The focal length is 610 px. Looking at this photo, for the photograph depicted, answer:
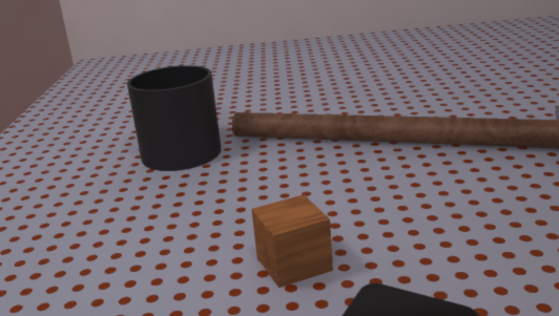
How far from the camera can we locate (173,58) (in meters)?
0.944

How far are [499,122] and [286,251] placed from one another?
0.262m

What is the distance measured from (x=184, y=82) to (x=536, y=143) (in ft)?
1.083

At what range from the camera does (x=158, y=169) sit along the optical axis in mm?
563

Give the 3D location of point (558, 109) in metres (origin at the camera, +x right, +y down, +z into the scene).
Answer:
(0.257, -0.045, 0.567)

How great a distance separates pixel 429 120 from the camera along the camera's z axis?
1.822ft

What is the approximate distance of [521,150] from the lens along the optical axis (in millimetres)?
539

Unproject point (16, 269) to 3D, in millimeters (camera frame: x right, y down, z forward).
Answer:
(-188, 79, 430)

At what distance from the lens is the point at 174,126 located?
0.542m

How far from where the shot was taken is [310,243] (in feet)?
1.259

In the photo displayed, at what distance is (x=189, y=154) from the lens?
55.6 centimetres

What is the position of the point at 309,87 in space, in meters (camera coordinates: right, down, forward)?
(0.037, -0.087, 0.751)

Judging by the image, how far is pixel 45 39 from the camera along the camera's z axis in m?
2.431

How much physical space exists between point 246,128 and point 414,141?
0.163m

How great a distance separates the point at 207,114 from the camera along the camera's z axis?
55.7 centimetres
